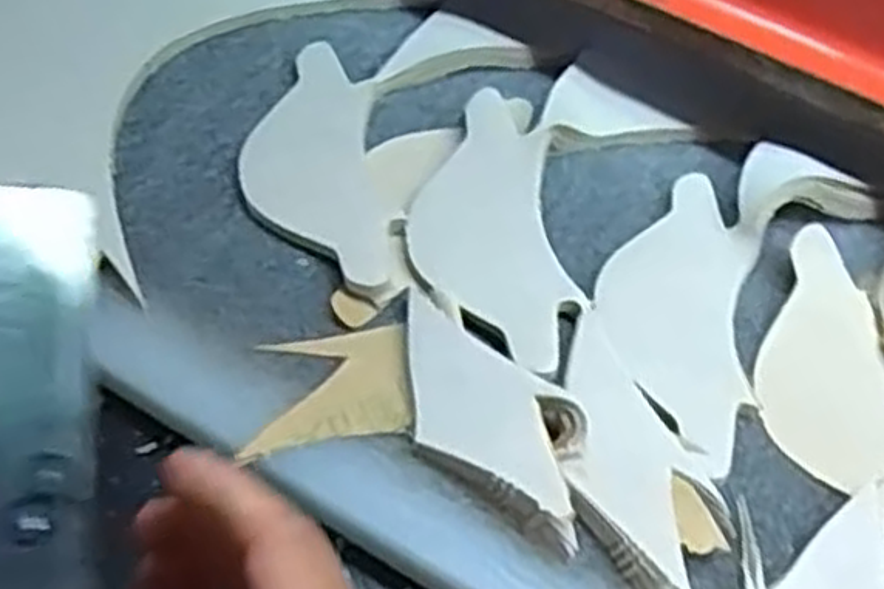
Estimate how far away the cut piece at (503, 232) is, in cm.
53.9
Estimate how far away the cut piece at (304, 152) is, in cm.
56.4
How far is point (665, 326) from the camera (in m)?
0.510
